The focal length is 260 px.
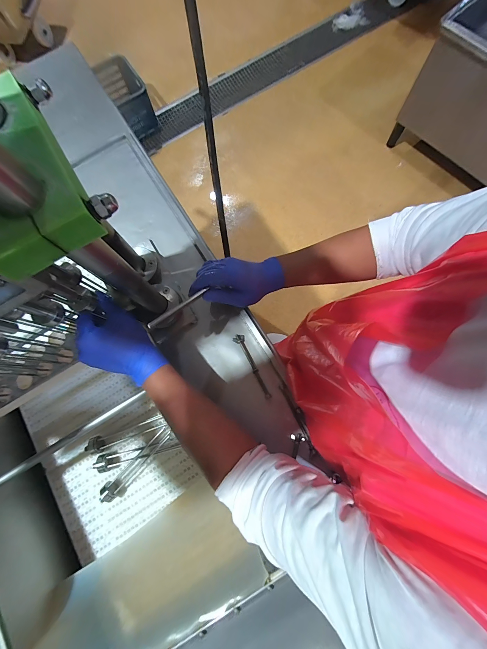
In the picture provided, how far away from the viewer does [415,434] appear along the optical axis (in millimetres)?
196

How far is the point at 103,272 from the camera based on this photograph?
30.5cm

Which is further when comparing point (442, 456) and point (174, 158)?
point (174, 158)

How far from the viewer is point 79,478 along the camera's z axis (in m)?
0.590

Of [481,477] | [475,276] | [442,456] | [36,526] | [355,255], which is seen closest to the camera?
[481,477]

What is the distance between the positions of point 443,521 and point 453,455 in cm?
3.9

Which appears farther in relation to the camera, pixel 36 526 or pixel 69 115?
pixel 69 115

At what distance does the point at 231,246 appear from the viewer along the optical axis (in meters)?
1.603

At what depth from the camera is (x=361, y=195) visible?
159.1 centimetres

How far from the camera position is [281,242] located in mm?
1534

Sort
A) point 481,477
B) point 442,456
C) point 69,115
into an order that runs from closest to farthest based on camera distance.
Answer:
point 481,477, point 442,456, point 69,115

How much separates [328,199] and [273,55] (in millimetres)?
1170

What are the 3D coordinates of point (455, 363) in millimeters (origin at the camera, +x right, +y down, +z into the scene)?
(154, 28, 192)

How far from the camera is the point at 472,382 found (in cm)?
17.4

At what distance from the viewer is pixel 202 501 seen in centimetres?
53.0

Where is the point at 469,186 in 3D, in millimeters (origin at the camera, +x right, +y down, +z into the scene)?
(1307, -796, 1525)

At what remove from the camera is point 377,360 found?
284 millimetres

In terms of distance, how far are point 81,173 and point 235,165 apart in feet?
4.385

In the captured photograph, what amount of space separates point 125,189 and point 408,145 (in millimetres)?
1858

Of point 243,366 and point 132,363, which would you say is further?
point 243,366

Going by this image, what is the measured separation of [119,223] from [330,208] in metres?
1.390

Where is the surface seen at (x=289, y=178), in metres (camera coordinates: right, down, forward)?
(0.299, -0.940, 1.701)

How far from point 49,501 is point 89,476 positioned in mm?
104
